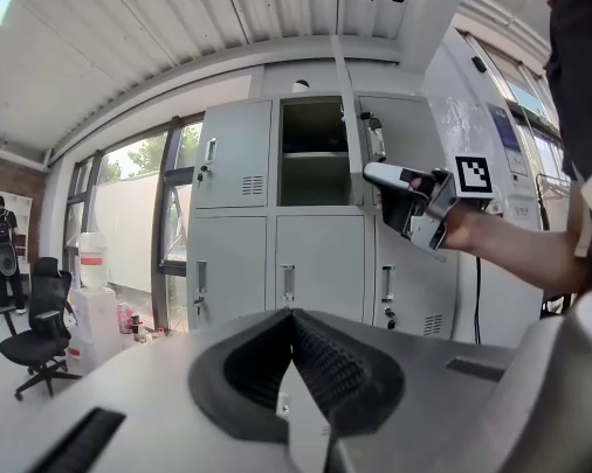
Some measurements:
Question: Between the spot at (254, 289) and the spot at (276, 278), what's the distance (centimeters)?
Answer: It comes to 7.9 cm.

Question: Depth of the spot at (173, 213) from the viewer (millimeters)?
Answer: Around 1444 mm.

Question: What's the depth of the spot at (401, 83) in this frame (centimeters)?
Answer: 95.2 cm or so.

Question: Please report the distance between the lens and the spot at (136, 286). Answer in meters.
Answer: Somewhere near 1.415 m.

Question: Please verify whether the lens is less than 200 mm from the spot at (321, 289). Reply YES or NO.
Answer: NO

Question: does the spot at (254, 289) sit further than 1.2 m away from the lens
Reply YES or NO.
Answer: NO

